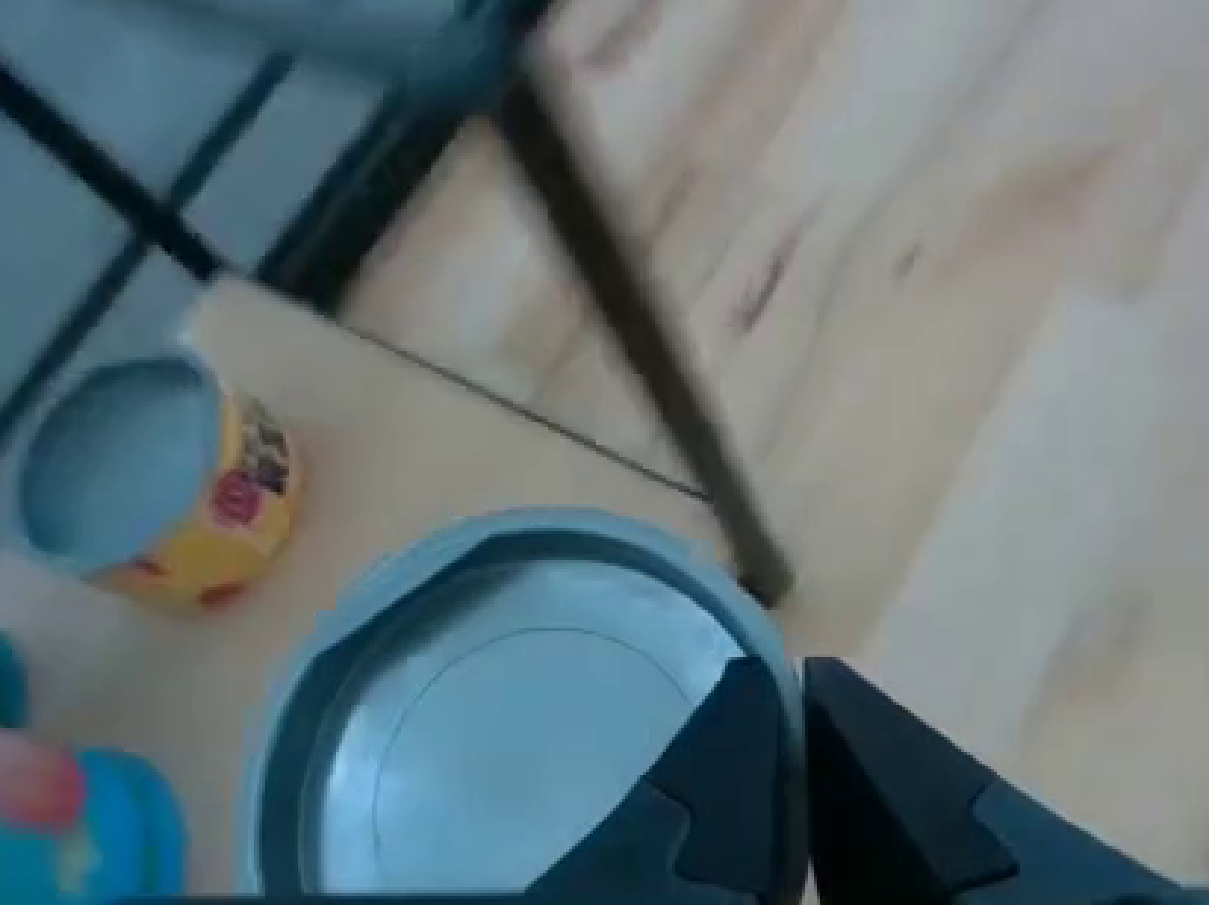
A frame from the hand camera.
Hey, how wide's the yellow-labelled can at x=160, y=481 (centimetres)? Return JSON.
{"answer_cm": 7.2}
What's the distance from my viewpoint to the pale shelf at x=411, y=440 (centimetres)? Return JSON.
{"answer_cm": 26.4}
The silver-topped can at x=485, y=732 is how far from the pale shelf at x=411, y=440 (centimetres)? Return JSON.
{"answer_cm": 16.7}
